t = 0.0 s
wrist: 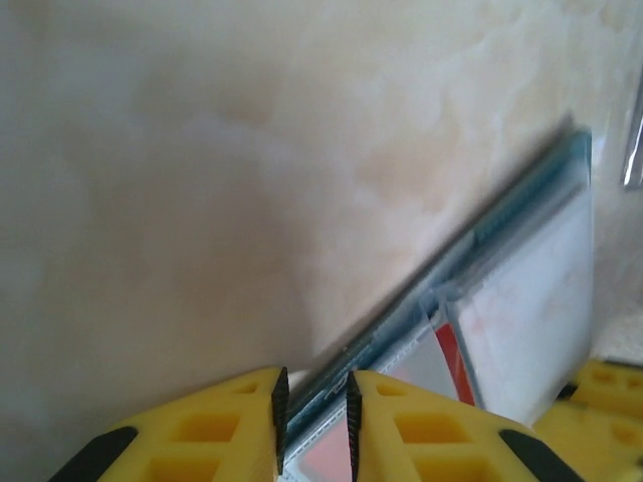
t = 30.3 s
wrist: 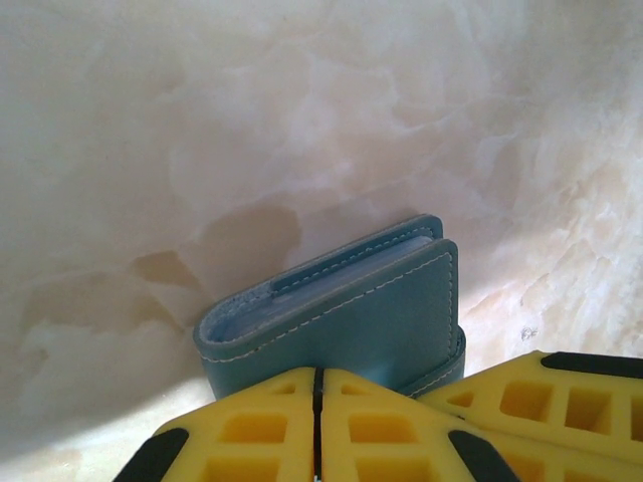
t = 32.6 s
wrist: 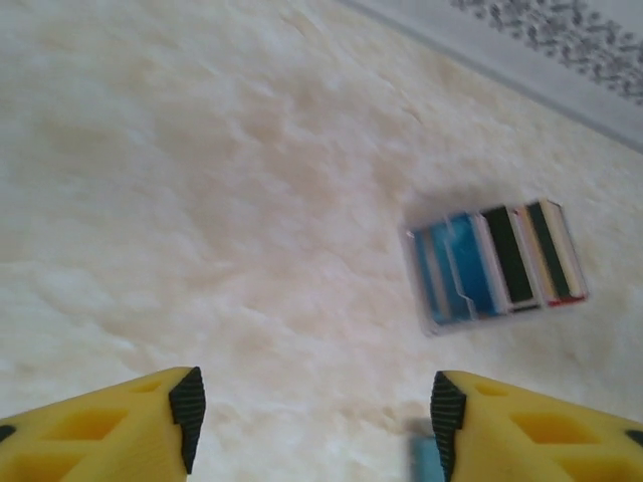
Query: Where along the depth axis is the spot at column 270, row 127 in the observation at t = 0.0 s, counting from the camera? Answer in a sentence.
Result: The spot at column 270, row 127 in the observation at t = 0.0 s has a depth from the camera of 7.2 cm.
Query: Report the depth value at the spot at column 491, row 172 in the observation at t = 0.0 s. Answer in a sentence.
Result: From the lens, the spot at column 491, row 172 in the observation at t = 0.0 s is about 11.6 cm away.
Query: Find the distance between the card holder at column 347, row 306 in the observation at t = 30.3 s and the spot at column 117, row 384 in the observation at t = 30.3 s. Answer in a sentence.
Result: The segment joining the card holder at column 347, row 306 in the observation at t = 30.3 s and the spot at column 117, row 384 in the observation at t = 30.3 s has a length of 5.4 cm.
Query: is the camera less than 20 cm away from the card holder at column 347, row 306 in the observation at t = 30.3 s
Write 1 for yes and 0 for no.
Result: 1
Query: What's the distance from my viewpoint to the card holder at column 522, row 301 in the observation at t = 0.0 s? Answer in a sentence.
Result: The range from the camera to the card holder at column 522, row 301 in the observation at t = 0.0 s is 13.0 cm.
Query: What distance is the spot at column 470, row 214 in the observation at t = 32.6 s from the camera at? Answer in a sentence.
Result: The spot at column 470, row 214 in the observation at t = 32.6 s is at a depth of 34.1 cm.
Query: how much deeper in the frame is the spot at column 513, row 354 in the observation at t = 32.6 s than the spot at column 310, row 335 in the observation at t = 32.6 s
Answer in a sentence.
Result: Behind the spot at column 310, row 335 in the observation at t = 32.6 s, at a greater camera distance, sits the spot at column 513, row 354 in the observation at t = 32.6 s, by 7.2 cm.
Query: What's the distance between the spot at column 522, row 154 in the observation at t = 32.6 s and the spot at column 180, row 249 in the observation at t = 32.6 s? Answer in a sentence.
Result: The spot at column 180, row 249 in the observation at t = 32.6 s lies at a distance from the spot at column 522, row 154 in the observation at t = 32.6 s of about 42.8 cm.
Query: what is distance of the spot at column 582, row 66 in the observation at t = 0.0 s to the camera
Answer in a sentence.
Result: The camera is separated from the spot at column 582, row 66 in the observation at t = 0.0 s by 12.6 cm.
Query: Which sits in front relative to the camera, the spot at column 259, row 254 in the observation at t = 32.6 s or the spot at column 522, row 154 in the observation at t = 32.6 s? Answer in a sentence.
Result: Of the spot at column 259, row 254 in the observation at t = 32.6 s and the spot at column 522, row 154 in the observation at t = 32.6 s, the lower depth value goes to the spot at column 259, row 254 in the observation at t = 32.6 s.
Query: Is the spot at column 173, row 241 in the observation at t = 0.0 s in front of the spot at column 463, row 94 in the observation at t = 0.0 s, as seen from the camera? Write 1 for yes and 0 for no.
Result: 1
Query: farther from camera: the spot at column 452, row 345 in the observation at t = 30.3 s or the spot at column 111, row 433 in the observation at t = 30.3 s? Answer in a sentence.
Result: As for the spot at column 452, row 345 in the observation at t = 30.3 s and the spot at column 111, row 433 in the observation at t = 30.3 s, the farther away is the spot at column 452, row 345 in the observation at t = 30.3 s.
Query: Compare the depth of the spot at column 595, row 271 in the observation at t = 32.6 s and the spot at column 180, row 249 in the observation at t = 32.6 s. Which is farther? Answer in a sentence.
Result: Of the spot at column 595, row 271 in the observation at t = 32.6 s and the spot at column 180, row 249 in the observation at t = 32.6 s, the more distant from the viewpoint is the spot at column 595, row 271 in the observation at t = 32.6 s.
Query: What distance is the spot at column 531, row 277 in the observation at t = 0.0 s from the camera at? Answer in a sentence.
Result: The spot at column 531, row 277 in the observation at t = 0.0 s has a depth from the camera of 12.9 cm.
